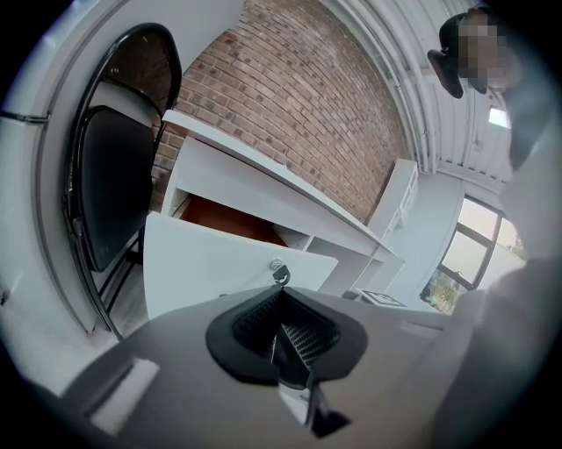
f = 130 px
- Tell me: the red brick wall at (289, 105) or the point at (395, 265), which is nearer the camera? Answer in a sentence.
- Of the red brick wall at (289, 105) and the point at (395, 265), the shallower in depth is the red brick wall at (289, 105).
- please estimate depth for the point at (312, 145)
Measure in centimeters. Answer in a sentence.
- Looking through the camera, the point at (312, 145) is about 84.5 cm away.
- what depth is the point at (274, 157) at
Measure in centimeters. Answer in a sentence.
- The point at (274, 157) is at a depth of 76.8 cm.
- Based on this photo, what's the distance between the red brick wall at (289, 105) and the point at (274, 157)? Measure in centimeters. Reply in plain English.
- Straight-line distance, the red brick wall at (289, 105) to the point at (274, 157): 35.1 cm.
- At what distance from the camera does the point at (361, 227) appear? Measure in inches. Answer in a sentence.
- The z-distance from the camera to the point at (361, 227) is 12.5 in.
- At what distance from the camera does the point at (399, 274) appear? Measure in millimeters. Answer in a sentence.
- Relative to the camera, the point at (399, 274) sits at a depth of 1371 mm.
